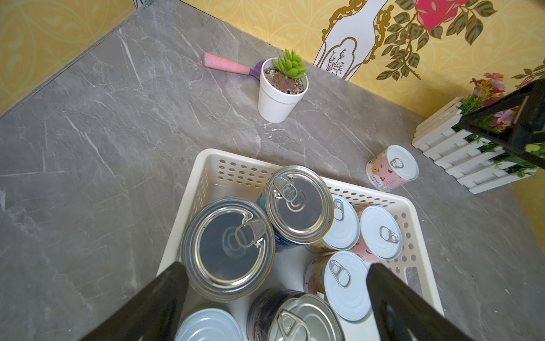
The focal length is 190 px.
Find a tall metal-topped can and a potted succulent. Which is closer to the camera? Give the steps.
Tall metal-topped can: pixel (296, 200), depth ≈ 22.0 cm
Potted succulent: pixel (282, 79), depth ≈ 34.9 cm
Compare the depths: 22.0 < 34.9
Closer: tall metal-topped can
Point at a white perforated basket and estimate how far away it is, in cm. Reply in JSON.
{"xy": [226, 173], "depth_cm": 27.9}
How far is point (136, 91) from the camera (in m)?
0.344
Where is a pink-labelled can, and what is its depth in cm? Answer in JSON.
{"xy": [392, 168], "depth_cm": 36.7}
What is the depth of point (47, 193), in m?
0.243
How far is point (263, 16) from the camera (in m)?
0.508
